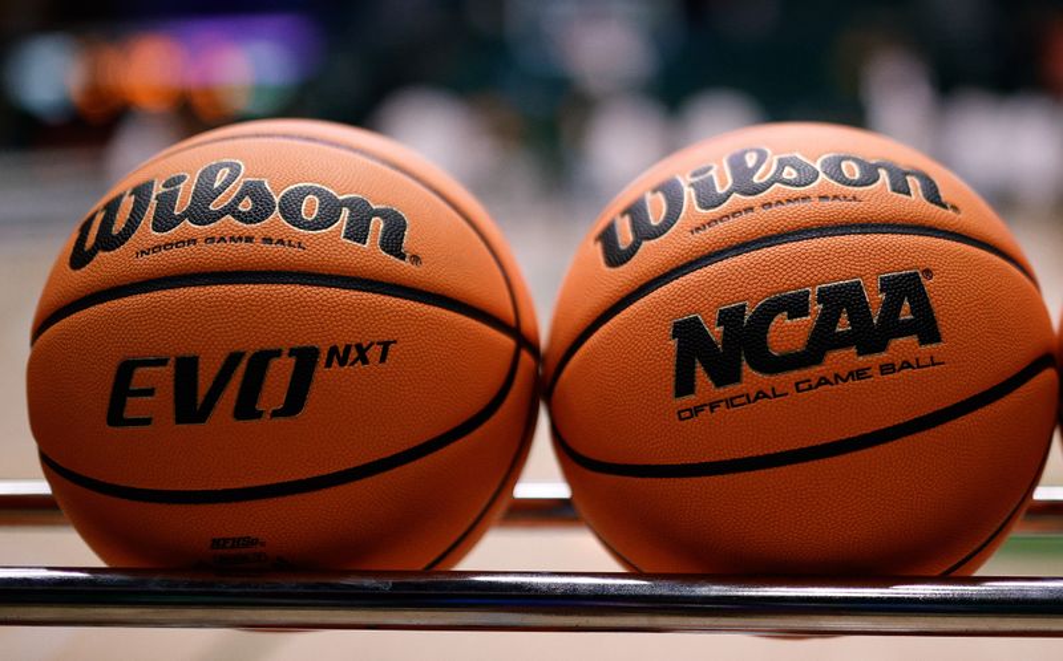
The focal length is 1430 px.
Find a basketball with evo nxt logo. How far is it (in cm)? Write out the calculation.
Pixel: (283, 360)
Endpoints: (28, 372), (534, 344)
Apparent size = sqrt((534 - 28)^2 + (372 - 344)^2) = 507 px
Real size: about 23.6 cm
Distance from the camera = focal length * real size / apparent size = 1430 * 23.6 / 507 = 66.6 cm
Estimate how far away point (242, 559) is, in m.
0.672
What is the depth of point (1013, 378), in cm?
65.9
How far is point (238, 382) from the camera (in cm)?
64.5
